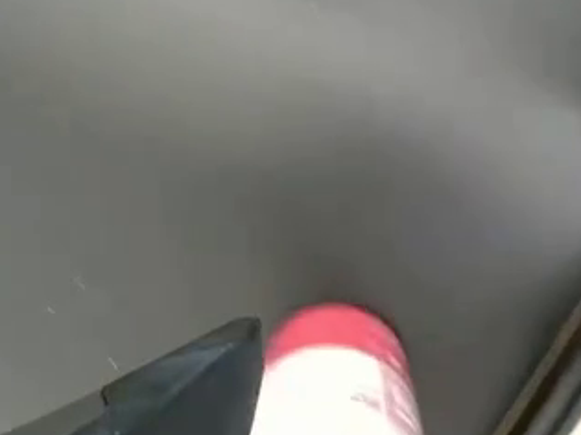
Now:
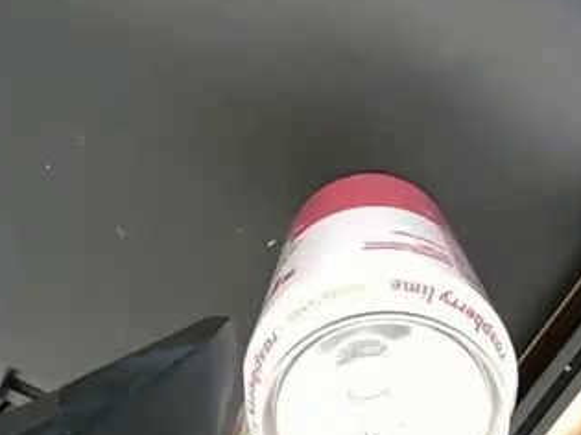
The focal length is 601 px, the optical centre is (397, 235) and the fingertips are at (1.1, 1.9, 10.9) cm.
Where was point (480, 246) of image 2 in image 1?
[438, 364]
